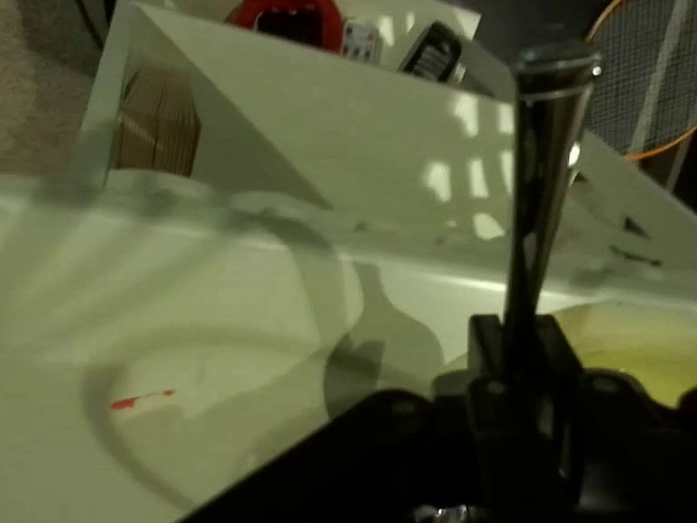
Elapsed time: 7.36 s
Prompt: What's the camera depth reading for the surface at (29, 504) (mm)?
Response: 229 mm.

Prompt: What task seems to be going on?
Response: A black gripper seems to be holding a shiny metal utensil or handle upright over a white surface.

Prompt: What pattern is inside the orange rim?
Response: A fine grid of strings

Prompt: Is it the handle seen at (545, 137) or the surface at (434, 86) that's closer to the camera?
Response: The handle seen at (545, 137).

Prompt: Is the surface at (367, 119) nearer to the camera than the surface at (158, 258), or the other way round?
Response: The surface at (158, 258).

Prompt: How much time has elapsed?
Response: 7.36 s

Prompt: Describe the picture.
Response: A black gripper holds a shiny metal object over a white surface with a red mark and shadows, with a red object, small devices with buttons and an orange-rimmed racket in the background.

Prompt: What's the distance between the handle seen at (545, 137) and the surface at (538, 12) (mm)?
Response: 906 mm.

